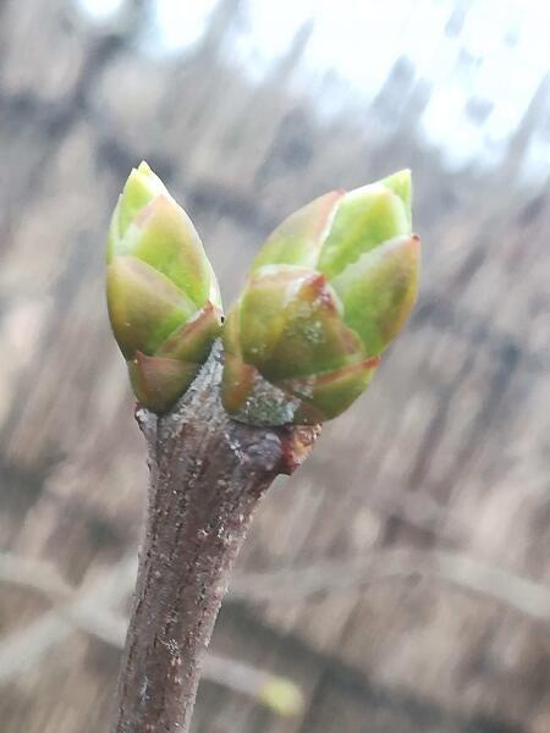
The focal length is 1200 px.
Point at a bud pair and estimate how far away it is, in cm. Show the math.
Pixel: (276, 308)
Endpoints: (110, 310), (416, 291)
Size in pixels = sqrt((416 - 110)^2 + (310 - 291)^2) = 307 px
Real size: about 1.5 cm
Depth = focal length * real size / size in pixels = 1200 * 1.5 / 307 = 5.9 cm
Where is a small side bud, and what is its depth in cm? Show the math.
Pixel: (158, 290)
Endpoints: (143, 163), (170, 404)
Size in pixels = sqrt((170 - 143)^2 + (404 - 163)^2) = 243 px
Real size: about 1.2 cm
Depth = focal length * real size / size in pixels = 1200 * 1.2 / 243 = 5.9 cm
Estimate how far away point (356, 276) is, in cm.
5.6
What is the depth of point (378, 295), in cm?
5.6
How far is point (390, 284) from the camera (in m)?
0.06
